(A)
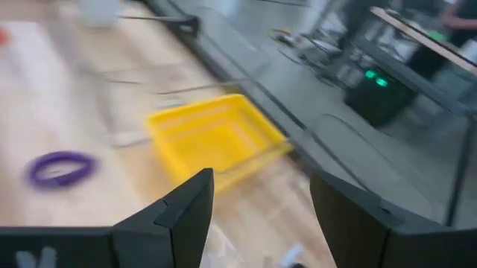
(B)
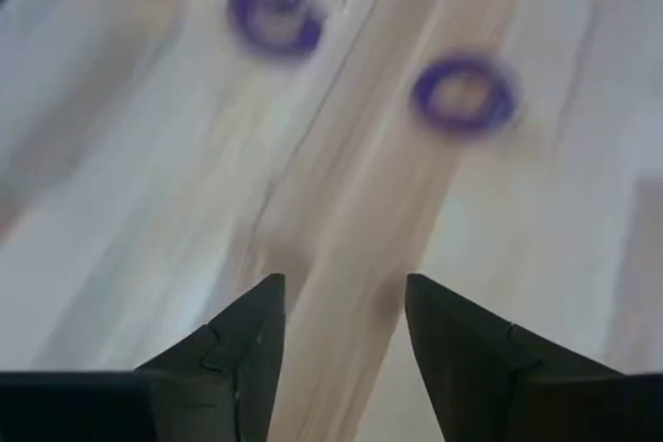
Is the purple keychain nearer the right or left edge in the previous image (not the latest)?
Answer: left
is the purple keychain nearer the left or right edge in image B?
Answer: right
